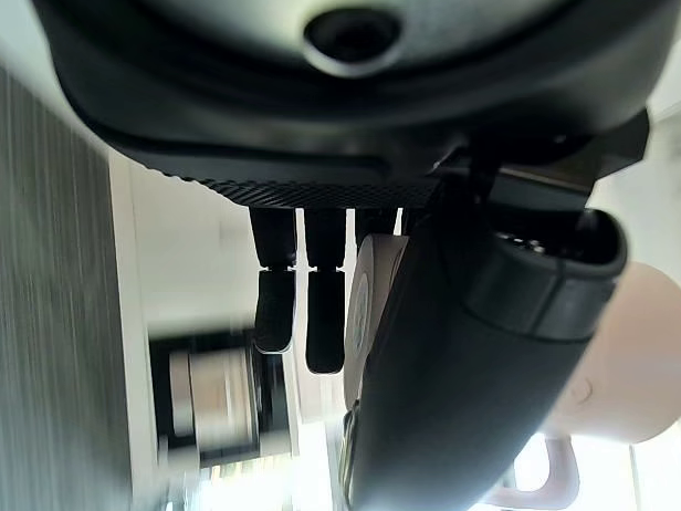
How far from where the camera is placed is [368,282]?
11.2cm

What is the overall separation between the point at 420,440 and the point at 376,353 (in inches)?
0.85

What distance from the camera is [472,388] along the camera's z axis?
65mm

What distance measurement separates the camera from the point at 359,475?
87mm

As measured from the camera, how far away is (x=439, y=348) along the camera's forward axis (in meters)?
0.064

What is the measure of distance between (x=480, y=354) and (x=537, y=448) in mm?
133

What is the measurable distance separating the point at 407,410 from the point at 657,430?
0.110 m

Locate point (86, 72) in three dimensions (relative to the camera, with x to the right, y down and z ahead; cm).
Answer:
(-3.5, -2.5, 4.9)

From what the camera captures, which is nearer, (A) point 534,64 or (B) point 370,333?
(A) point 534,64

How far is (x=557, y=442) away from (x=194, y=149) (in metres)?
0.161

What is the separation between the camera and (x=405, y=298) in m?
0.067

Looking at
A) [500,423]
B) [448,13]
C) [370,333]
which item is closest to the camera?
[448,13]

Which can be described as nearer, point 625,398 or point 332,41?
point 332,41

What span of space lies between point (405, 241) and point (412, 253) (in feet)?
0.159

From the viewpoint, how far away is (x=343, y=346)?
14.9 centimetres

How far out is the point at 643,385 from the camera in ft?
0.359

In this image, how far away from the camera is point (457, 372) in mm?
65

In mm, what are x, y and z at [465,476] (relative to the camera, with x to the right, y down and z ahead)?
(29, 52, 75)

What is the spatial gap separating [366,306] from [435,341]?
4.8cm

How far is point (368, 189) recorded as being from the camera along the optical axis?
0.270ft

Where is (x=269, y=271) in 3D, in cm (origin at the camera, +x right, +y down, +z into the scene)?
(-3.3, 0.8, 15.7)

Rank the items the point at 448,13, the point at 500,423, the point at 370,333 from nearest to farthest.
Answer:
the point at 448,13 < the point at 500,423 < the point at 370,333

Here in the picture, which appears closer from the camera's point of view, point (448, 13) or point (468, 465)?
point (448, 13)
